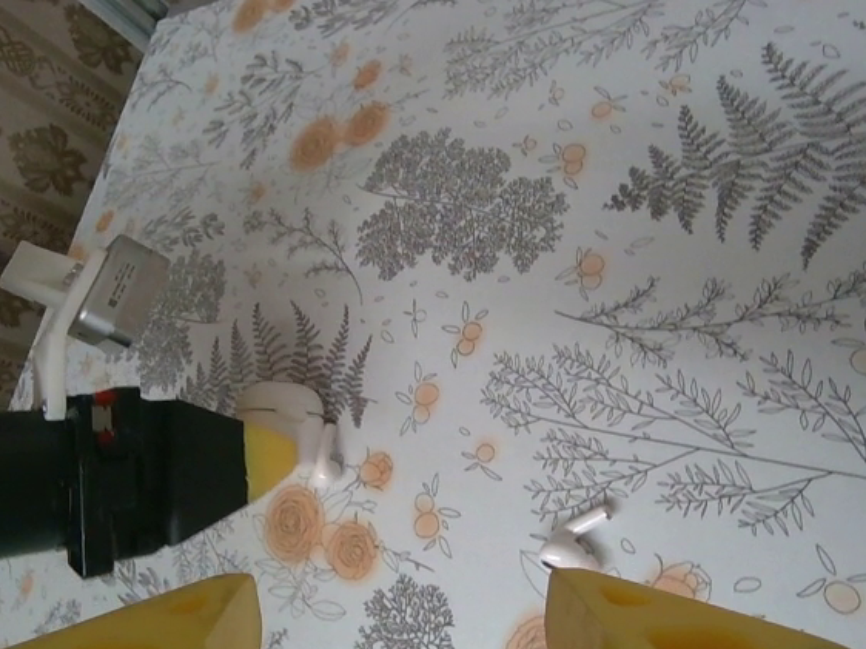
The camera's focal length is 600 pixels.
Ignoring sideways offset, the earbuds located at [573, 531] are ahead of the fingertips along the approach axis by 114 millimeters.
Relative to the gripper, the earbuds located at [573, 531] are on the right.
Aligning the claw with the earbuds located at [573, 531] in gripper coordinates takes 68 millimeters to the right and 83 millimeters down.
